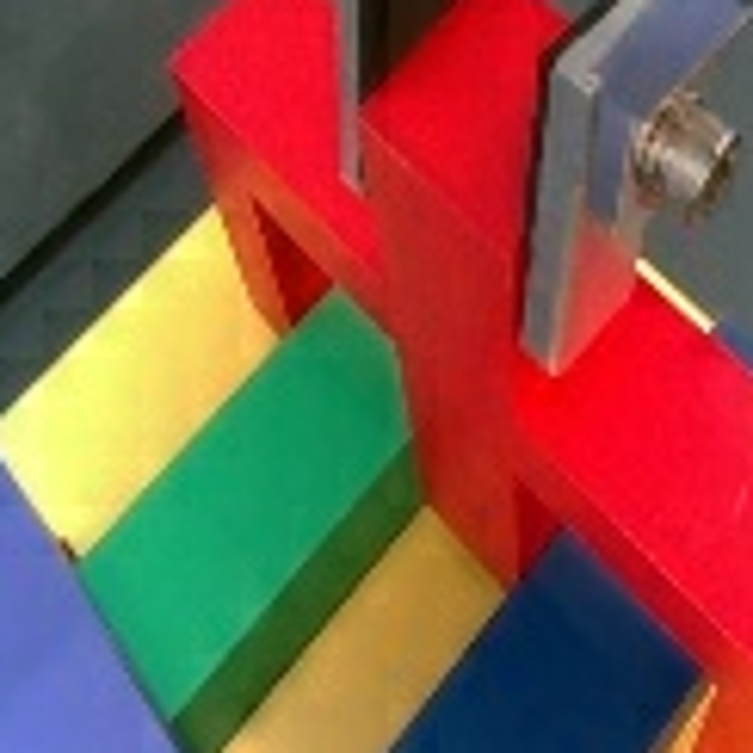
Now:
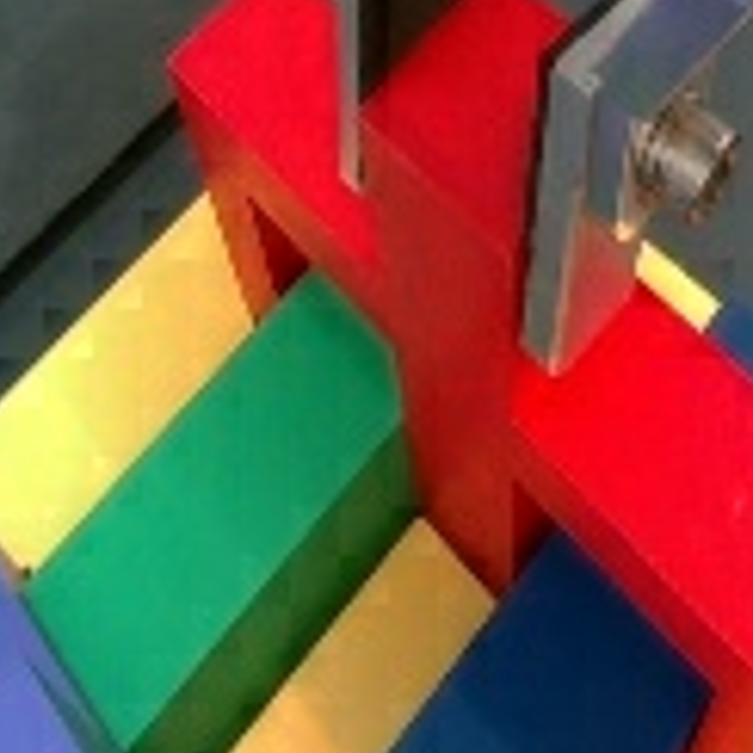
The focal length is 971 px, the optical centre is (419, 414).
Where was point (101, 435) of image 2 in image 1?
[132, 419]
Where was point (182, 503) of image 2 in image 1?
[215, 486]
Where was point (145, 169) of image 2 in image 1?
[161, 162]
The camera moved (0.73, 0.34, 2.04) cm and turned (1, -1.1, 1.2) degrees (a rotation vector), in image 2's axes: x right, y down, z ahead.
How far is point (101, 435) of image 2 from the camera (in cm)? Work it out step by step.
In image 1: (132, 419)
Lens distortion: small
Corrected for the turn = (132, 419) rotated by (-1, 1.1, -1.2) degrees = (152, 442)
Parallax in x = 152 - 101 = 51 px
Pixels from centre = 152 - 419 = -267 px
Depth = (focal length * move right - pixels from centre * move ahead) / parallax = (971 * 0.73 - (-267) * 2.04) / 51 = (708.83 - (-544.68)) / 51 = 1253.51 / 51 = 24.6 cm
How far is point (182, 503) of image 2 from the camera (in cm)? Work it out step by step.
In image 1: (215, 486)
Lens distortion: small, but non-square pixels can throw off triangulation
Depth by eye: about 19.9 cm
